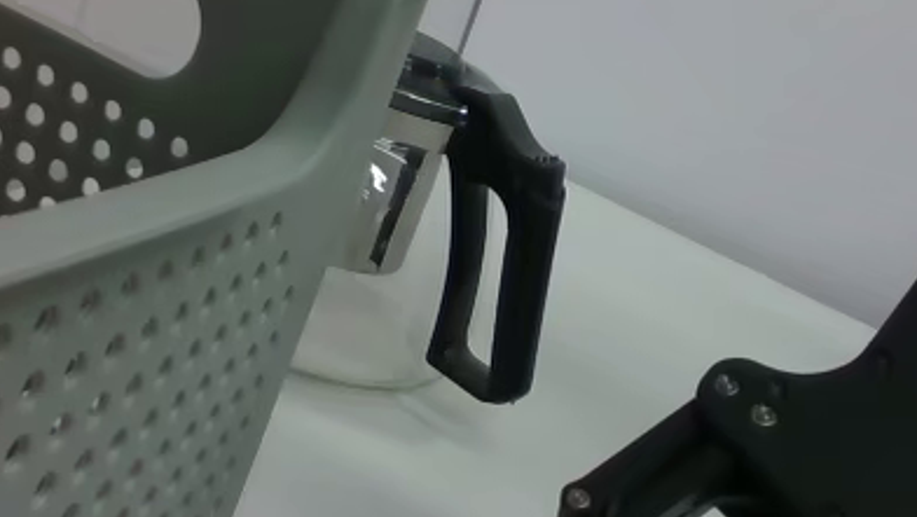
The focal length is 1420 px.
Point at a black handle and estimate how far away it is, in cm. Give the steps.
Location: (497, 155)
Edges: (484, 400), (513, 100)
Size in the image = sqrt((513 - 484)^2 + (400 - 100)^2) = 301 px
True size ≈ 10.8 cm
Distance from the camera = focal length * true size / size in the image = 1420 * 10.8 / 301 = 51.0 cm
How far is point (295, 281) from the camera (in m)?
0.279
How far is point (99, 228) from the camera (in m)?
0.178
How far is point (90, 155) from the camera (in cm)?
34.7
